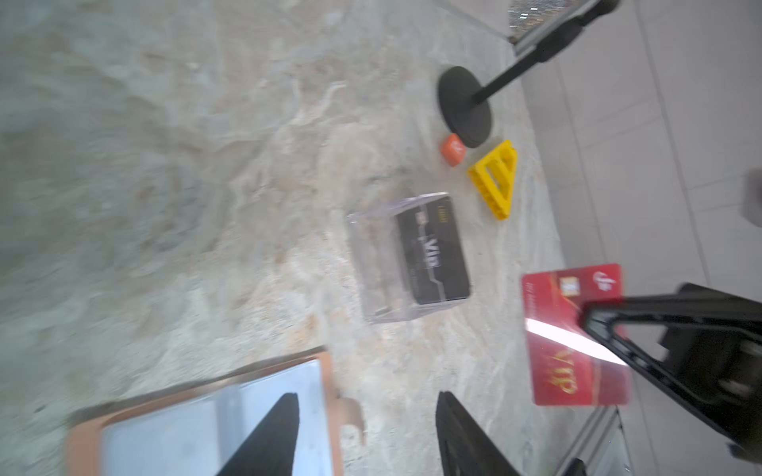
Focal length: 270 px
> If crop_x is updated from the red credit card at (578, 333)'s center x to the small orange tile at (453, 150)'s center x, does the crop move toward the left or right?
left
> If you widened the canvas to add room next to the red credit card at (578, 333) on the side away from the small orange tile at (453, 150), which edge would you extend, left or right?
right
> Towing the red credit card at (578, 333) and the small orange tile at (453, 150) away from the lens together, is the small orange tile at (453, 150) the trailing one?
no
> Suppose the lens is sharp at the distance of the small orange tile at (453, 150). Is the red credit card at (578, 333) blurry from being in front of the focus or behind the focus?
in front of the focus
